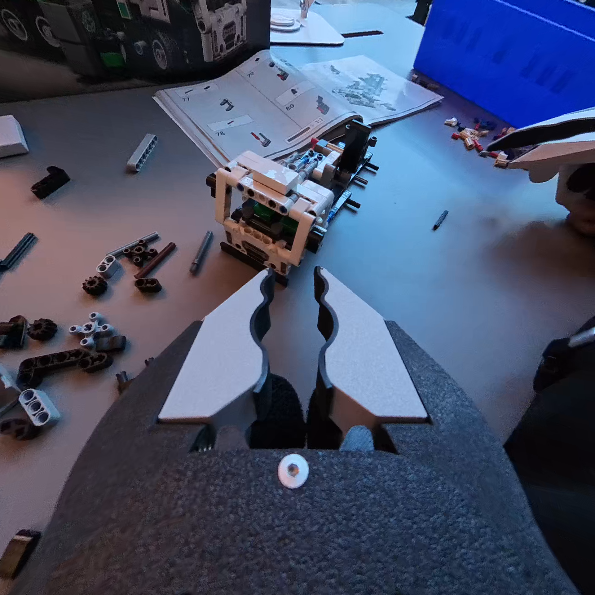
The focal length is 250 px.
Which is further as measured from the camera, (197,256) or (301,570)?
(197,256)

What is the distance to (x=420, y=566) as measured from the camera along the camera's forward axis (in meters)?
0.04

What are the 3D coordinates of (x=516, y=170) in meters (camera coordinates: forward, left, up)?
(0.326, -0.286, 0.166)

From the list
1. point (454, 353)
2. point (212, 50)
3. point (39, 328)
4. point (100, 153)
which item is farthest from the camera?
point (212, 50)

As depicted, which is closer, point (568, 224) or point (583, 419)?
point (583, 419)

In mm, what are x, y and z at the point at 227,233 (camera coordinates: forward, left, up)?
(189, 53, 49)

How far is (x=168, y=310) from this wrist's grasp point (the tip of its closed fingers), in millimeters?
97

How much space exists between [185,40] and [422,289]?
1.296 ft

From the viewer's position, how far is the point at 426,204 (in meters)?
0.27

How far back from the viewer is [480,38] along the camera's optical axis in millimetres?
365

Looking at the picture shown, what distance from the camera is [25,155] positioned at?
230 millimetres

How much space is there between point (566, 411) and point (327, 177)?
232mm

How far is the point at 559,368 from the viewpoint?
0.18 metres

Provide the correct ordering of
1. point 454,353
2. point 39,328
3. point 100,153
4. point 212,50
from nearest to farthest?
point 39,328 → point 454,353 → point 100,153 → point 212,50

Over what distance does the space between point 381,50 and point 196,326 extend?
2.142ft

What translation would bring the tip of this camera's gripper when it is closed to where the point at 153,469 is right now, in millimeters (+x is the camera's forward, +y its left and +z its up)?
(-100, 30, -51)

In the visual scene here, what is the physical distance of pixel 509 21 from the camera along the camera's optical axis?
0.33m

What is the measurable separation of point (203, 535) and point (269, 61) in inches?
18.05

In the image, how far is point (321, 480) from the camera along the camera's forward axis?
49 millimetres

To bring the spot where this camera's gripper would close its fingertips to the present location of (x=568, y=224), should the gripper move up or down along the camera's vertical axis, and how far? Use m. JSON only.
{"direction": "up", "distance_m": 0.069}

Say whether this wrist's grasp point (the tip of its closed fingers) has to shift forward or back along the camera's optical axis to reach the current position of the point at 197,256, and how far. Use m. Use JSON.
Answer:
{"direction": "forward", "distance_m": 0.042}

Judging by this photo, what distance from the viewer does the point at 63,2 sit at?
235 mm

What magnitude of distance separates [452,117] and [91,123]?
462mm

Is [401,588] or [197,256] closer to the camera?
[401,588]

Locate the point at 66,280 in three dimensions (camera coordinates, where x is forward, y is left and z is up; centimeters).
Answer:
(17.7, 16.4, 1.2)

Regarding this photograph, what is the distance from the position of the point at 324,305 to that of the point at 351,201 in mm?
177

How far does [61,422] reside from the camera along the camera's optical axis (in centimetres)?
13.7
